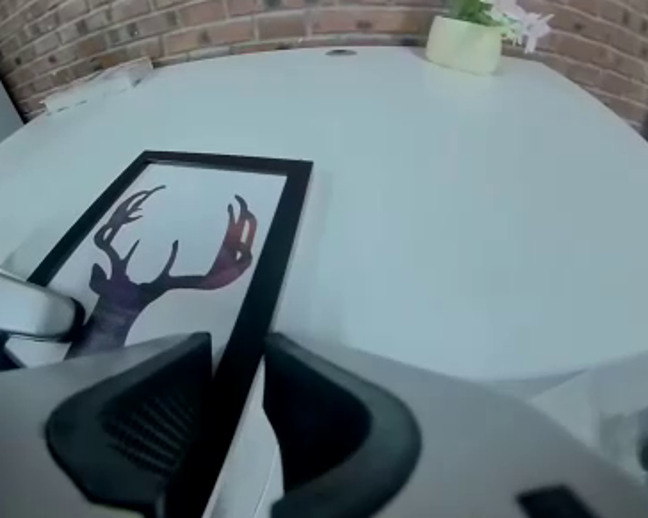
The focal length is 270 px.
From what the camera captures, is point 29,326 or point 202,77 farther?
point 202,77

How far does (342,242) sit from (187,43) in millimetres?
651

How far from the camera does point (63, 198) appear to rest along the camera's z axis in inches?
6.82

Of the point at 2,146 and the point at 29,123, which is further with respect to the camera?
the point at 29,123

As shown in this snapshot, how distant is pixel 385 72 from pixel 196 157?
0.335 m

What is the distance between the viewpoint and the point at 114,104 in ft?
1.068

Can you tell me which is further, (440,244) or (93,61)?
(93,61)

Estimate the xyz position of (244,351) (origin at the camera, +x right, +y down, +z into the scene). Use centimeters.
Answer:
(-3.6, 4.6, 12.6)

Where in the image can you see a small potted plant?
(470, 24)

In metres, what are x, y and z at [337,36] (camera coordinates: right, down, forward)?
(0.061, -0.472, 0.473)

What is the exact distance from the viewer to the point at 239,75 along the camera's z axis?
0.370 metres

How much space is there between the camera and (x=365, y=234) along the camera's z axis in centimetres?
17.2

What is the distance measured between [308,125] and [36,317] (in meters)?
0.269

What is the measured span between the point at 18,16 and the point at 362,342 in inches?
45.39

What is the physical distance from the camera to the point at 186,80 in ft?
1.216

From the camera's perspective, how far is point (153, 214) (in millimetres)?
155

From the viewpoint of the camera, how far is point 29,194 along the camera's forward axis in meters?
0.174

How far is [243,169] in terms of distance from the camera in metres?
0.180
